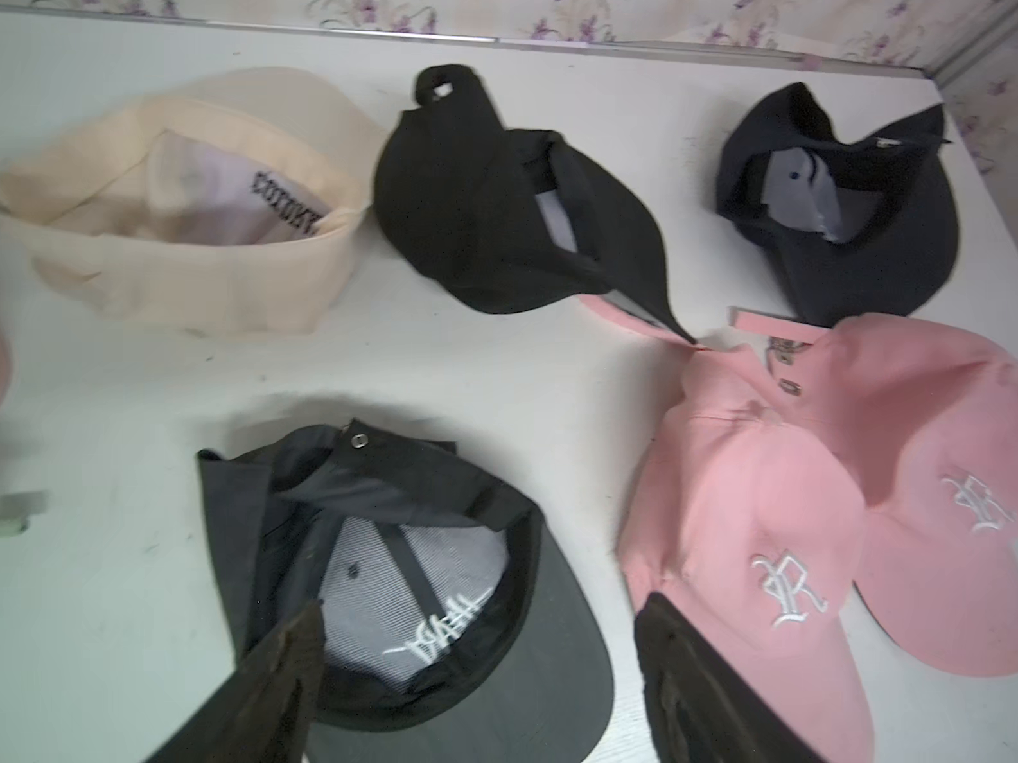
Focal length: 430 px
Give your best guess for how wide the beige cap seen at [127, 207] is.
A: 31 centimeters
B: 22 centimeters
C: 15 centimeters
B: 22 centimeters
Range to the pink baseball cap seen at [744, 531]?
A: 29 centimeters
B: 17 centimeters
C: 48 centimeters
A: 29 centimeters
